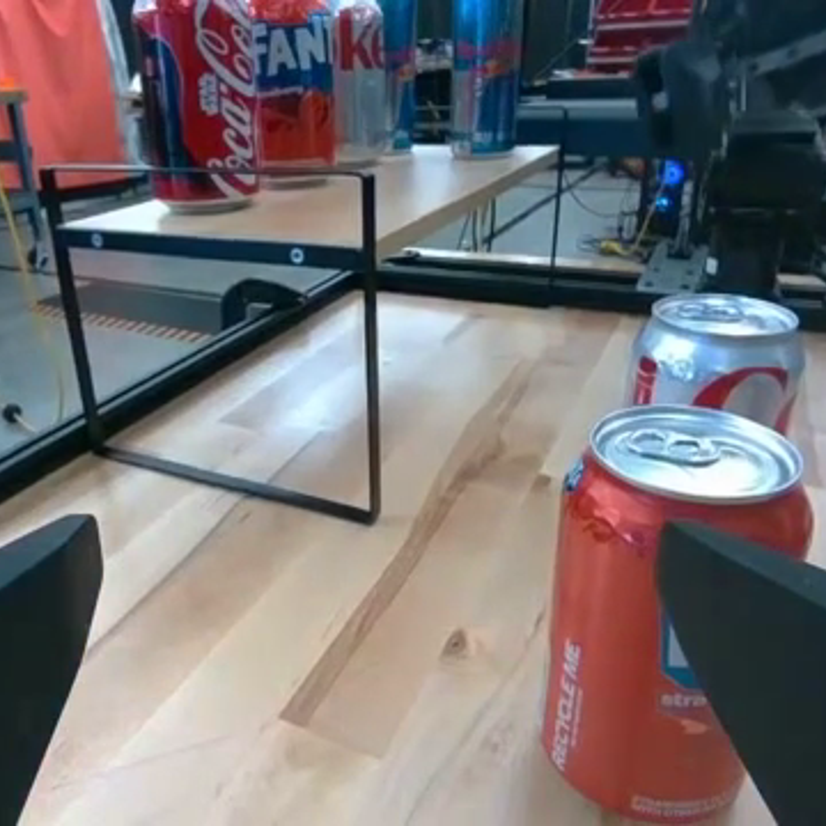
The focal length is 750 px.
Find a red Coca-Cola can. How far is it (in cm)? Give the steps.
Location: (198, 58)
Endpoints: (146, 108), (256, 99)
Apparent size = √((256 - 146)² + (108 - 99)²) = 110 px
True size ≈ 6.1 cm
Depth = focal length × true size / apparent size = 750 × 6.1 / 110 = 41.6 cm
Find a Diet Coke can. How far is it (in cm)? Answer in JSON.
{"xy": [717, 345], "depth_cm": 28.5}
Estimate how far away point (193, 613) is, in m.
0.346
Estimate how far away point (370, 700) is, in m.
0.292
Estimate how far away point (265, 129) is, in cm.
48.4
